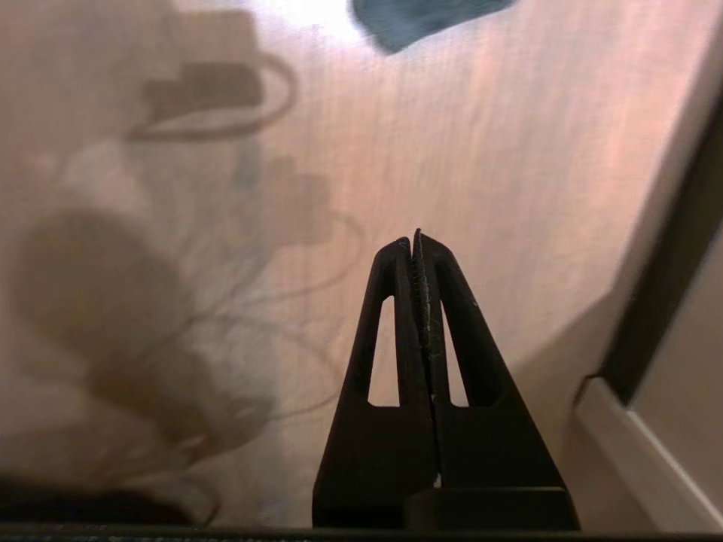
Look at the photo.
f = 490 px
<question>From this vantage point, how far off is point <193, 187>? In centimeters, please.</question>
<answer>Looks like 34.2 centimeters.</answer>
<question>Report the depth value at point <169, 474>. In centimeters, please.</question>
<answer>The camera is 49.4 centimeters from point <169, 474>.</answer>
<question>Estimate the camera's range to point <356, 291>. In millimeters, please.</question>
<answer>Roughly 425 millimeters from the viewpoint.</answer>
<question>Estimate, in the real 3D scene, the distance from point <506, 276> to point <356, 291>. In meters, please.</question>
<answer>Close to 0.144 meters.</answer>
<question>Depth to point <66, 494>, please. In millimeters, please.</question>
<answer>Approximately 477 millimeters.</answer>
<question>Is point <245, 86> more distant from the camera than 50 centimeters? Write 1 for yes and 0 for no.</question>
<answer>0</answer>
